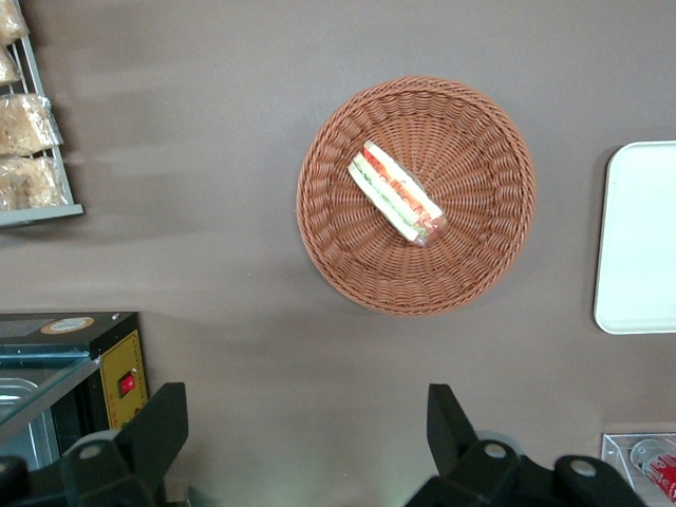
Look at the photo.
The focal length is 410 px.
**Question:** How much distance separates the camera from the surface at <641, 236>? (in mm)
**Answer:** 561 millimeters

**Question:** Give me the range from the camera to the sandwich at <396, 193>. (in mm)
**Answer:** 466 millimeters

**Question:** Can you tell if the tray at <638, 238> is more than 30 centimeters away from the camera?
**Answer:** yes

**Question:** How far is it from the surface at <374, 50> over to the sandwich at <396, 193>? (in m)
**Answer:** 0.204 meters

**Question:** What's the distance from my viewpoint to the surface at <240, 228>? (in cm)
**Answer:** 57.6 centimeters

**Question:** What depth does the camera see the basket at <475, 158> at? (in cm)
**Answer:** 53.3 centimeters

